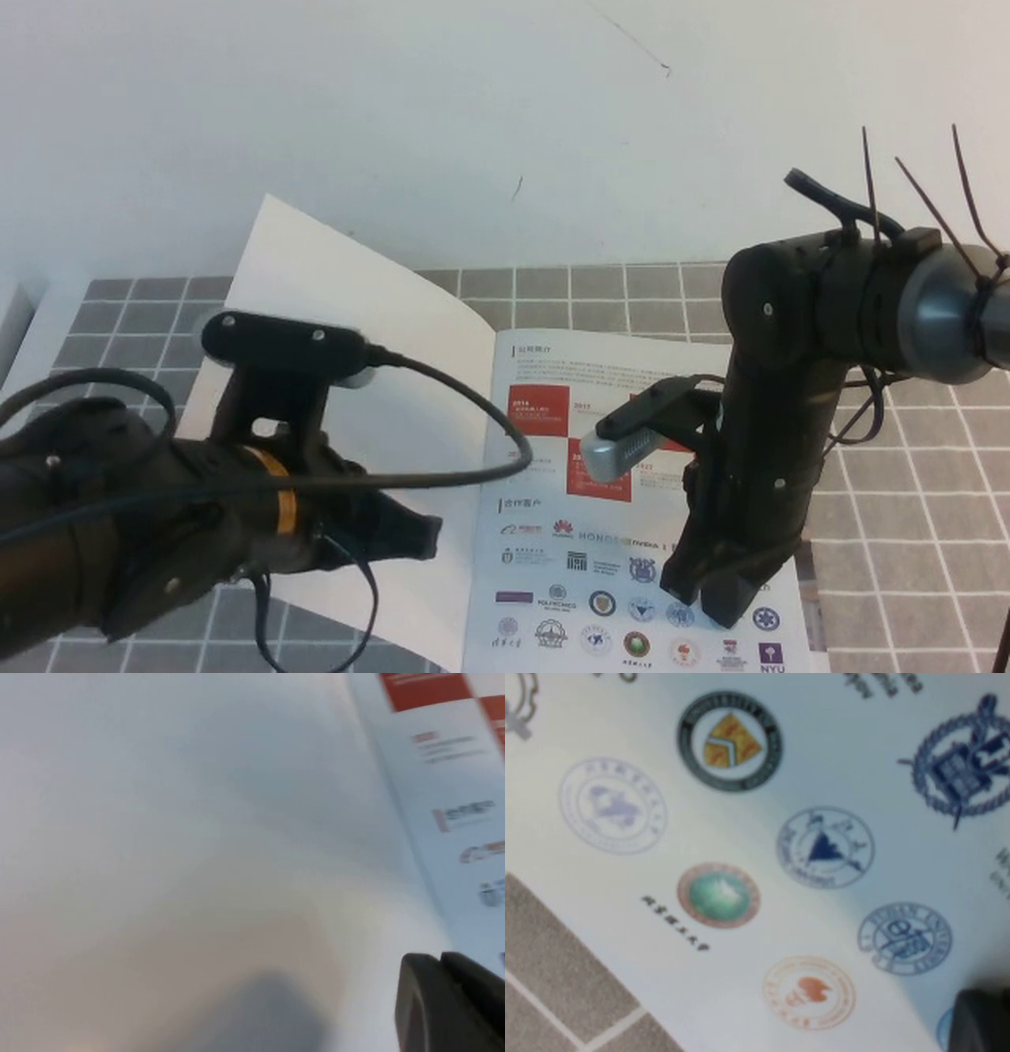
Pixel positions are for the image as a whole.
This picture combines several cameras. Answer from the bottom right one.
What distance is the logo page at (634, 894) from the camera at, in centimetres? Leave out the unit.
12.4
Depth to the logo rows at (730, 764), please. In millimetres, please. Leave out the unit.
106
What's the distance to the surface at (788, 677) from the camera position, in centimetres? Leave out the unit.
9.7
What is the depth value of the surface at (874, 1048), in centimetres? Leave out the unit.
13.2
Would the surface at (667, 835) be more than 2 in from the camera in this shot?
yep
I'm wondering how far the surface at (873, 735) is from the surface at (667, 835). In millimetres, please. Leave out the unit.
42
